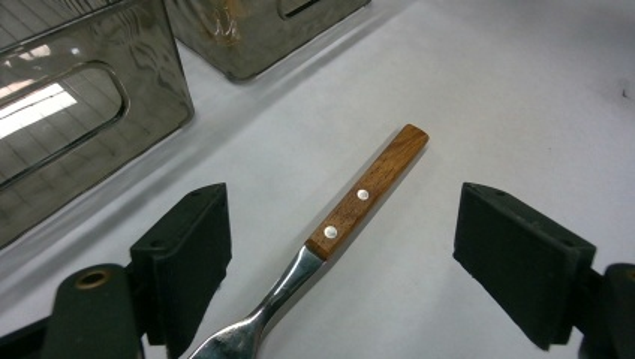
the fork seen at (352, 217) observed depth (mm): 154
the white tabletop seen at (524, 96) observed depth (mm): 231
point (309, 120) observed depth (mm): 197
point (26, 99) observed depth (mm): 109
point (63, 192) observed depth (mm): 144
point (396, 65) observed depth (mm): 232
